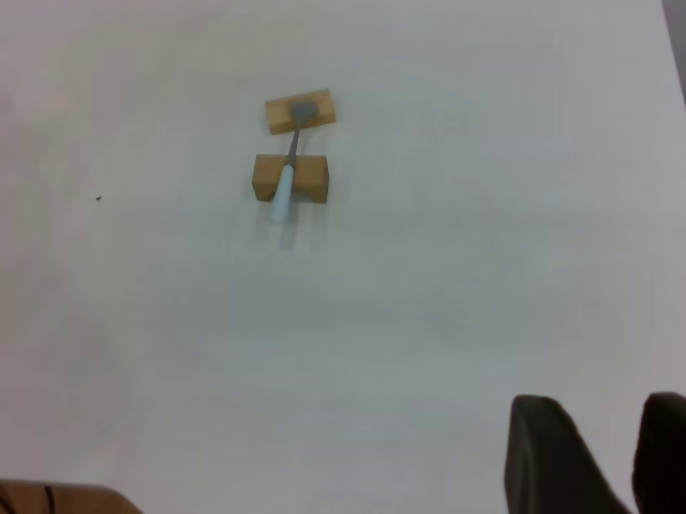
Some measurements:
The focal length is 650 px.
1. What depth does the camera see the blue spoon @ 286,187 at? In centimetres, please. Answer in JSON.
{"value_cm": 52.4}
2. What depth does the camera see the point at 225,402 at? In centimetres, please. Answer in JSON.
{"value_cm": 48.9}
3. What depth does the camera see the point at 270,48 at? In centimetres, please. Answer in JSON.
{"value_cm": 65.9}
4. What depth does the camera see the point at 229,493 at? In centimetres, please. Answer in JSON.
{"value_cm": 45.8}
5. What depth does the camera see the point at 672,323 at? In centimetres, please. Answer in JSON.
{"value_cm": 49.6}
